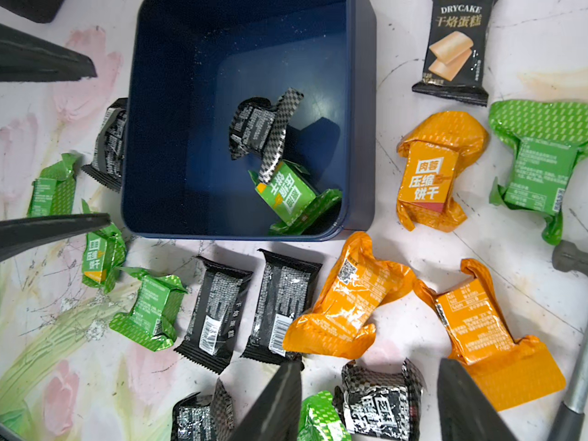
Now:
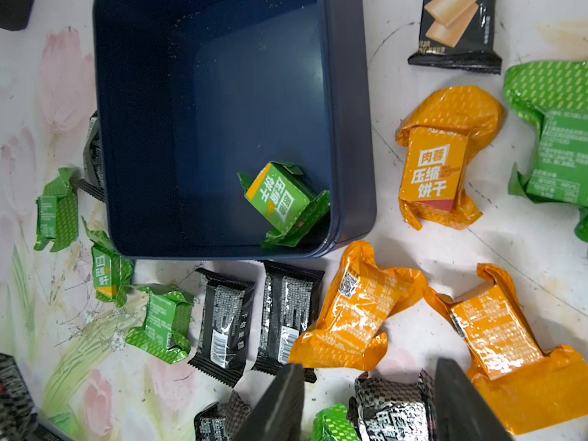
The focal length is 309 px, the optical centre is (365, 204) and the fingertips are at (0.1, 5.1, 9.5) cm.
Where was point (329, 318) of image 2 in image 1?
[326, 302]
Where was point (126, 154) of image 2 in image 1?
[146, 141]
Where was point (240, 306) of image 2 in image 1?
[236, 294]
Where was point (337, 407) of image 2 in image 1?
[323, 394]
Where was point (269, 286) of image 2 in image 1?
[268, 275]
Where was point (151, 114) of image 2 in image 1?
[172, 110]
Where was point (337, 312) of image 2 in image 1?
[333, 297]
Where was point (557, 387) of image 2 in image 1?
[524, 373]
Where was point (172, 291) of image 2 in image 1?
[169, 275]
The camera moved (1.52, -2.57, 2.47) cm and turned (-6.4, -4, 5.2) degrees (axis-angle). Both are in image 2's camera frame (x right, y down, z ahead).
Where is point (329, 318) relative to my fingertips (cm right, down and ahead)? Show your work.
Match in image 1: (326, 302)
Lens distortion: small
Without the rotation = (326, 302) rotated by (6.4, 4, -5.2) degrees = (356, 267)
Parallax in y = 267 - 318 = -51 px
Pixels from centre = 267 - 204 = 63 px
Depth = (focal length * move down - pixels from centre * move ahead) / parallax = (309 * (-2.57) - 63 * 2.47) / (-51) = (-794.13 - 155.61) / (-51) = -949.74 / (-51) = 18.6 cm
Right of the camera ~ -2.1 cm
Down from the camera ~ 6.4 cm
From the fingertips = (right, down, depth) - fingertips = (-2.1, 6.4, 18.6) - (0.1, 5.1, 9.5) = (-2.2, 1.3, 9.1) cm
Between the fingers? no
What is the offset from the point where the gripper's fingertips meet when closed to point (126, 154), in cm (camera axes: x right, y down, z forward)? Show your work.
Match in image 1: (146, 141)
Lens distortion: small
Without the rotation = (146, 141) rotated by (6.4, 4, -5.2) degrees = (166, 127)
Parallax in x = 166 - 126 = 40 px
Pixels from centre = 166 - 365 = -199 px
Depth = (focal length * move right - pixels from centre * move ahead) / parallax = (309 * 1.52 - (-199) * 2.47) / 40 = (469.68 - (-491.53)) / 40 = 961.21 / 40 = 24.0 cm
Right of the camera ~ -18.6 cm
Down from the camera ~ -3.6 cm
From the fingertips = (right, down, depth) - fingertips = (-18.6, -3.6, 24.0) - (0.1, 5.1, 9.5) = (-18.7, -8.7, 14.5) cm
Between the fingers? no
